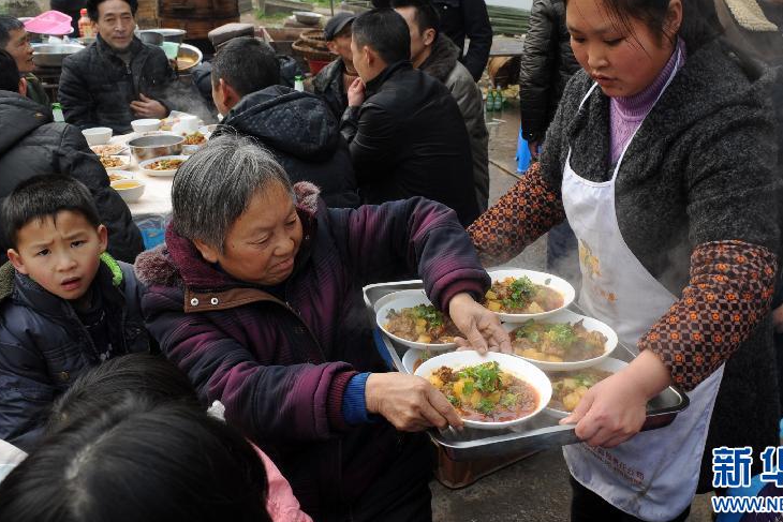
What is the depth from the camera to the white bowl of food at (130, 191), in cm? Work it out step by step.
Edges: (111, 186), (144, 186)
True span across the view ≈ 17.6 cm
Span in the image = 144 - 111 = 33 px
Focal length ≈ 670 px
Depth = focal length · true span / span in the image = 670 · 17.6 / 33 = 357.3 cm
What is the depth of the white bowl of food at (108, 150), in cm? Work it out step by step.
Edges: (93, 151), (126, 148)
True span across the view ≈ 21.5 cm
Span in the image = √((126 - 93)² + (151 - 148)²) = 33 px
Depth = focal length · true span / span in the image = 670 · 21.5 / 33 = 436.5 cm
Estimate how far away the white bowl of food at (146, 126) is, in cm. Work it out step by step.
Edges: (131, 124), (161, 124)
True span across the view ≈ 20.8 cm
Span in the image = 161 - 131 = 30 px
Depth = focal length · true span / span in the image = 670 · 20.8 / 30 = 464.5 cm
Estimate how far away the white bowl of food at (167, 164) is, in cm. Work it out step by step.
Edges: (139, 165), (186, 159)
True span across the view ≈ 28.0 cm
Span in the image = √((186 - 139)² + (165 - 159)²) = 47 px
Depth = focal length · true span / span in the image = 670 · 28.0 / 47 = 399.1 cm
